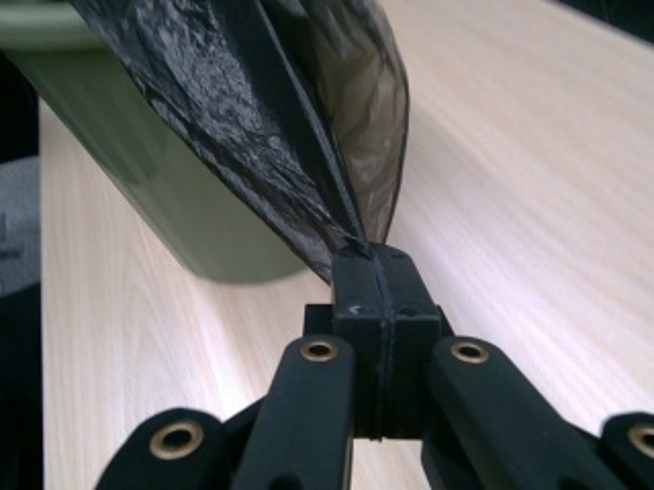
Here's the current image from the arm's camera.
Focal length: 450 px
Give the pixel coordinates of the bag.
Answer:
[299, 123]
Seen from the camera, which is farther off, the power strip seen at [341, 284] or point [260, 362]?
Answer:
I can't see the power strip here.
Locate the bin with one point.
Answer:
[166, 192]
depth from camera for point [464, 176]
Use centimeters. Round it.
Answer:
36 cm
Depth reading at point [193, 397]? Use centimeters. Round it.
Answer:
26 cm
